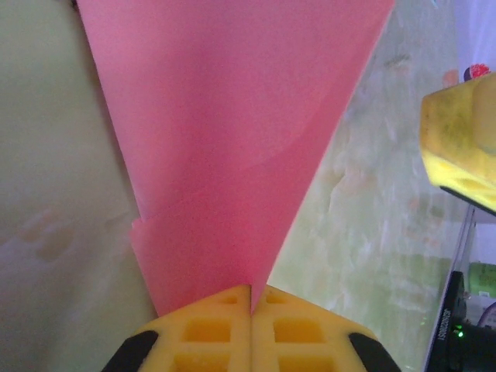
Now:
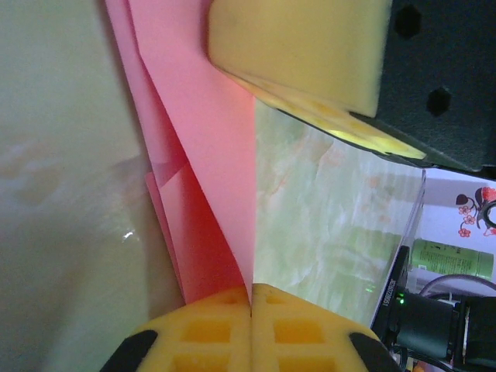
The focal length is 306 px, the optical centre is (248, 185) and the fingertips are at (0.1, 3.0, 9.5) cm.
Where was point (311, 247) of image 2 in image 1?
[332, 280]
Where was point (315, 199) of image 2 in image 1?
[331, 231]
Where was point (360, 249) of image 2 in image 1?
[397, 277]
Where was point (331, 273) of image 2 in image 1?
[362, 305]
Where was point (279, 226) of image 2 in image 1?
[291, 262]
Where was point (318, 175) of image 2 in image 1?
[331, 208]
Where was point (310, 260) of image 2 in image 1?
[333, 292]
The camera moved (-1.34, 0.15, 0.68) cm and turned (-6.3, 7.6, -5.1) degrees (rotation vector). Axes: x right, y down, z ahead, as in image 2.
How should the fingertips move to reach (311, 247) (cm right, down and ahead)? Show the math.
Same point in image 1: (332, 280)
Lens distortion: small
Without the rotation = (332, 280) rotated by (6.3, -7.6, 5.1) degrees = (281, 247)
Parallax in x = 281 - 311 = -30 px
Pixels from centre = 281 - 248 = 33 px
Depth = (focal length · move right - pixels from centre · move ahead) / parallax = (306 · (-1.34) - 33 · 0.68) / (-30) = (-410.04 - 22.44) / (-30) = -432.48 / (-30) = 14.4 cm
Right of the camera = (x - centre x) · depth / focal length = (311 - 248) · 14.4 / 306 = 3.0 cm
Down from the camera = (y - centre y) · depth / focal length = (247 - 185) · 14.4 / 306 = 2.9 cm
Offset = (right, down, depth) - fingertips = (3.0, 2.9, 14.4) - (0.1, 3.0, 9.5) = (2.9, -0.1, 4.9) cm
Would closing now pinch that exact spot? no
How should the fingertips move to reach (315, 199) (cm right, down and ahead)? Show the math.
Same point in image 1: (331, 231)
Lens distortion: small
Without the rotation = (331, 231) rotated by (6.3, -7.6, 5.1) degrees = (285, 201)
Parallax in x = 285 - 315 = -30 px
Pixels from centre = 285 - 248 = 37 px
Depth = (focal length · move right - pixels from centre · move ahead) / parallax = (306 · (-1.34) - 37 · 0.68) / (-30) = (-410.04 - 25.16) / (-30) = -435.2 / (-30) = 14.5 cm
Right of the camera = (x - centre x) · depth / focal length = (315 - 248) · 14.5 / 306 = 3.2 cm
Down from the camera = (y - centre y) · depth / focal length = (199 - 185) · 14.5 / 306 = 0.7 cm
Offset = (right, down, depth) - fingertips = (3.2, 0.7, 14.5) - (0.1, 3.0, 9.5) = (3.1, -2.3, 5.0) cm
Would closing now pinch that exact spot? no
